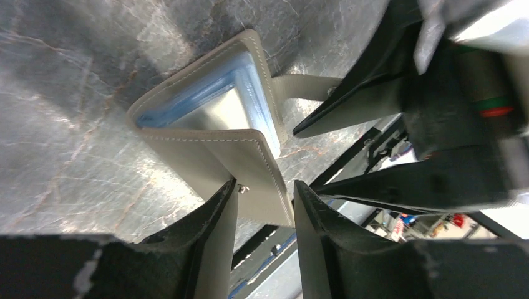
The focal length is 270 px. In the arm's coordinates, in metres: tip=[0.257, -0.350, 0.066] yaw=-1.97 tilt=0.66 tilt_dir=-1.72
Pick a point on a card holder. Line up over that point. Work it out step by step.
Card holder: at (215, 144)
Where the gripper would land: (265, 183)
Gap right in the picture ≈ -0.021 m
Gap up in the picture ≈ 0.031 m
Picture right, in the arm's axes = (cos(yaw), sin(yaw)) = (cos(-1.97), sin(-1.97)) = (-0.389, -0.921)
Picture up, in the arm's axes = (-sin(yaw), cos(yaw)) = (0.921, -0.389)
Move = gap right × picture right + gap up × picture up = -0.021 × (-0.389, -0.921) + 0.031 × (0.921, -0.389) = (0.037, 0.007) m
Target = tip + move = (0.257, -0.350) + (0.037, 0.007) = (0.294, -0.343) m
Length of the move = √(0.037² + 0.007²) = 0.038 m
Already lined up (within 0.02 m)? 0.038 ≥ 0.02, so no
